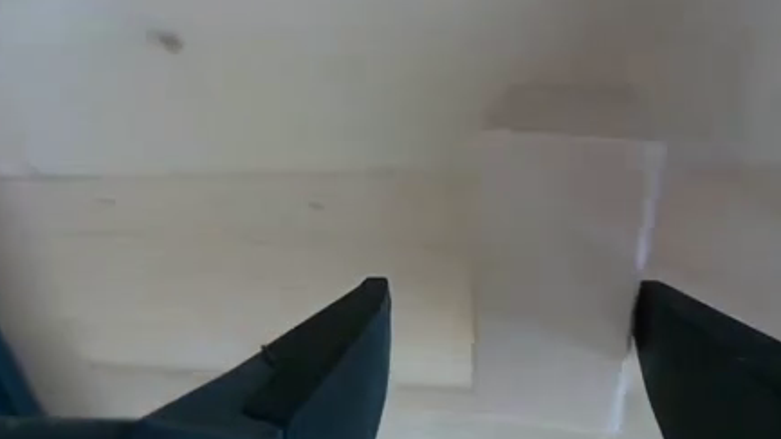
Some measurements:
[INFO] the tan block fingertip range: 1.2 centimetres
